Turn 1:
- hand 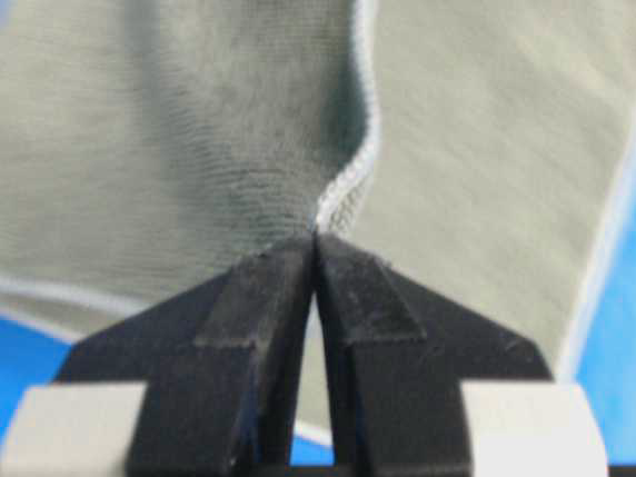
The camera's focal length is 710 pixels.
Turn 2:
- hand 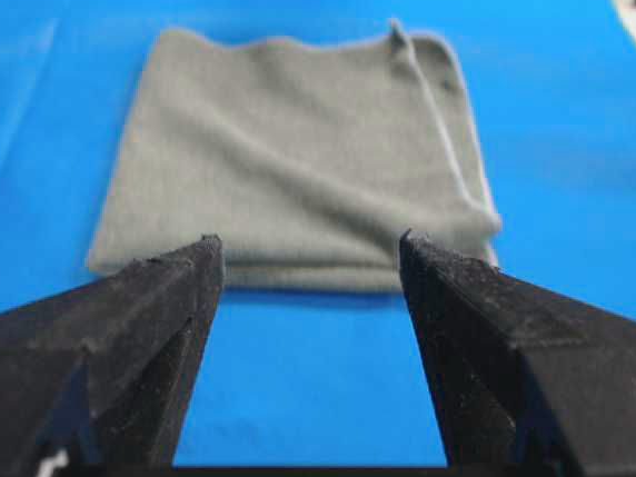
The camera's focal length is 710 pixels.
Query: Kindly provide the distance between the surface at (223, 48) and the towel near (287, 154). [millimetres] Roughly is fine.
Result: 132 mm
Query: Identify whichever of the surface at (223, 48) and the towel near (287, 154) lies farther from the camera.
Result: the surface at (223, 48)
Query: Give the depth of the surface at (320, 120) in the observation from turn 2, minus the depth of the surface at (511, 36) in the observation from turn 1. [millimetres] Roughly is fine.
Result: 201 mm
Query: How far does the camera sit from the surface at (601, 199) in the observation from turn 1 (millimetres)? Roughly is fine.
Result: 296 mm
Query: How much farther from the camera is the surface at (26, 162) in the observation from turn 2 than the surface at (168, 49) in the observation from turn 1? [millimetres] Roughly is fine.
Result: 201 mm
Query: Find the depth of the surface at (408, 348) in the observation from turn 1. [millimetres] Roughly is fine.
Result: 83 mm
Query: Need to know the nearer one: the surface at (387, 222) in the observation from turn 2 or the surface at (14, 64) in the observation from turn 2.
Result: the surface at (387, 222) in the observation from turn 2
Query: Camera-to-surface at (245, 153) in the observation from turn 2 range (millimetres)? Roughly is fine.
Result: 471 mm
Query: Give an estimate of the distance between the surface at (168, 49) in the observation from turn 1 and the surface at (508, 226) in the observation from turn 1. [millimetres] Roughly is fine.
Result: 153 mm
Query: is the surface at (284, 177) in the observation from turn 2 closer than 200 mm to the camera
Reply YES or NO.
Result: NO
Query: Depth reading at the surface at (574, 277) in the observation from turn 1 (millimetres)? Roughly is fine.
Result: 290 mm
